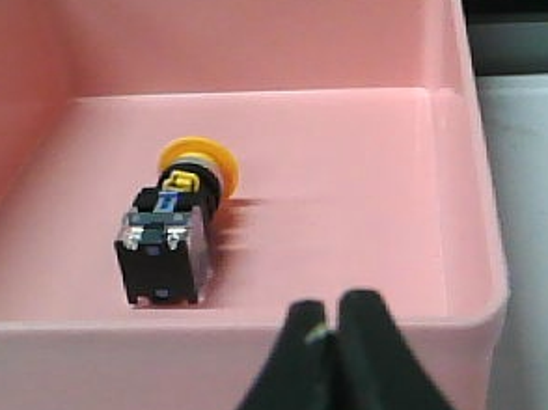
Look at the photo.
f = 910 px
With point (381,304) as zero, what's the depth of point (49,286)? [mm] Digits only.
283
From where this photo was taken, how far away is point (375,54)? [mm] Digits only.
504
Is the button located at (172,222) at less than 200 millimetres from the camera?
No
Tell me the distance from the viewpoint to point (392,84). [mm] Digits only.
513
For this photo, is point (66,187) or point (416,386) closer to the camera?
point (416,386)
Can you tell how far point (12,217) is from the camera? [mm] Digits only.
443
